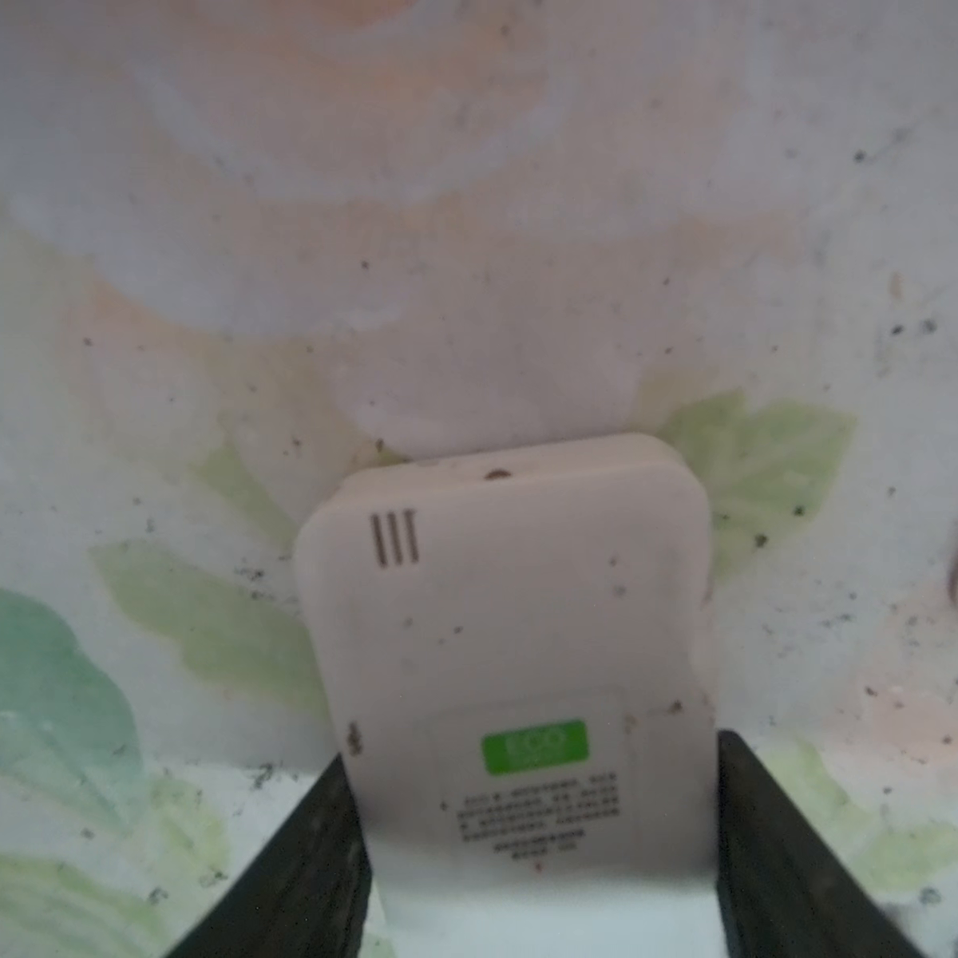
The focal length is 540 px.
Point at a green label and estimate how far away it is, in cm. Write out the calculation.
Pixel: (542, 746)
Edge pixels: (483, 756), (587, 739)
Size in pixels = √((587 − 483)² + (756 − 739)²) = 105 px
True size ≈ 1.5 cm
Distance from the camera = focal length × true size / size in pixels = 540 × 1.5 / 105 = 7.7 cm
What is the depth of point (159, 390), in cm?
7.8
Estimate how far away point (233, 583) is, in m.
0.086
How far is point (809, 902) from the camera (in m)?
0.067
